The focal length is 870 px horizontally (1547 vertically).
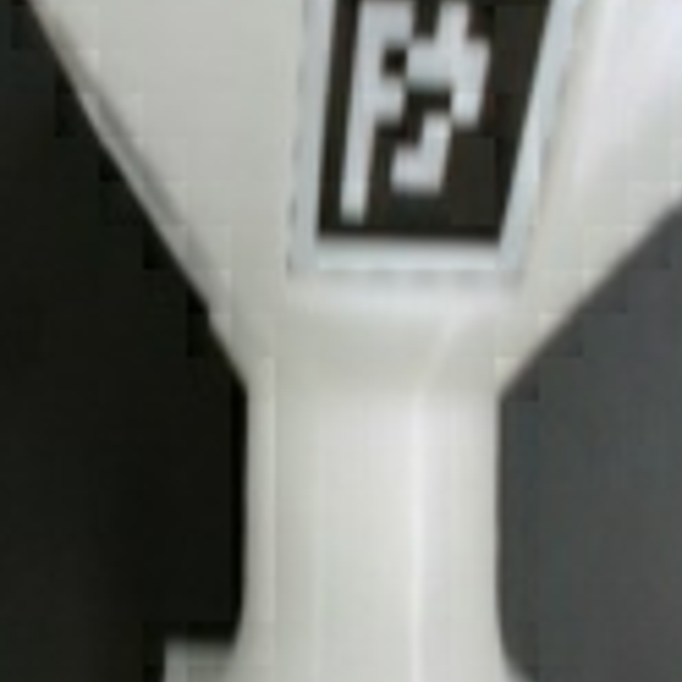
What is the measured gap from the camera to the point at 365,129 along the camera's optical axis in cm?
8.8

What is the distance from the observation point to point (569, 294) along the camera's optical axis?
102 mm

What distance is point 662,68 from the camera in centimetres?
8.8

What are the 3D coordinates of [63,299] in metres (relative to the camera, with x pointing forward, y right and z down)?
(0.148, -0.049, -0.004)

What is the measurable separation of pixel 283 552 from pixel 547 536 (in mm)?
60

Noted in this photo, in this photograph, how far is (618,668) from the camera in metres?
0.152

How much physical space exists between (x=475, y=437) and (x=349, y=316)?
0.070 feet

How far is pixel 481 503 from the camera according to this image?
111mm

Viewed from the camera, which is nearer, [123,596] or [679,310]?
[123,596]

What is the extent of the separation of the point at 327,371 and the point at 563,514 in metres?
0.064

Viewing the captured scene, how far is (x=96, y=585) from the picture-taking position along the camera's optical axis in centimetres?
14.1

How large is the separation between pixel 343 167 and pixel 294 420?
0.026m

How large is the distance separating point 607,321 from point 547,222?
0.070 meters

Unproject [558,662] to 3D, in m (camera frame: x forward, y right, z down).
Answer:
(0.150, 0.036, 0.030)

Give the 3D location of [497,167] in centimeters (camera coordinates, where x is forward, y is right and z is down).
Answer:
(9.2, 1.6, -1.0)

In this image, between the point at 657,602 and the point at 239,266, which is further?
the point at 657,602

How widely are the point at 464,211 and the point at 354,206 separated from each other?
1.2cm

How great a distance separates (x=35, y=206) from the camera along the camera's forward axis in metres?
0.150

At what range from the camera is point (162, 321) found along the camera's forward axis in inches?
5.90

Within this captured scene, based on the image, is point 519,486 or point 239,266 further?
point 519,486

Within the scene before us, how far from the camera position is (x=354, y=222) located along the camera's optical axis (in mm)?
94

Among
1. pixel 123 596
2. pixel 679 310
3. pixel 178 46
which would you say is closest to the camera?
pixel 178 46

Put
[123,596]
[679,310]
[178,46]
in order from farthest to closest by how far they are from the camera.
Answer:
[679,310] → [123,596] → [178,46]
